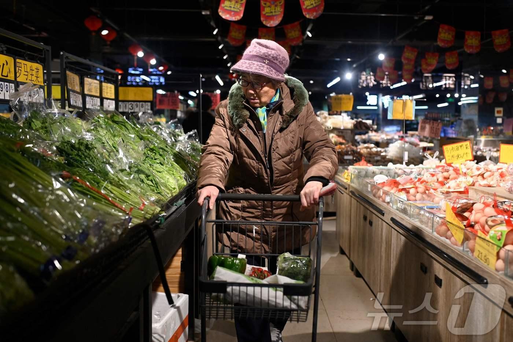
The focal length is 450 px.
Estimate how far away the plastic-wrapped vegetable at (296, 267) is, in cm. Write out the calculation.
Edges: (276, 263), (311, 270)
True size ≈ 14.3 cm
Size in the image = √((311 - 276)² + (270 - 263)²) = 36 px
Distance from the camera = focal length × true size / size in the image = 450 × 14.3 / 36 = 178.8 cm
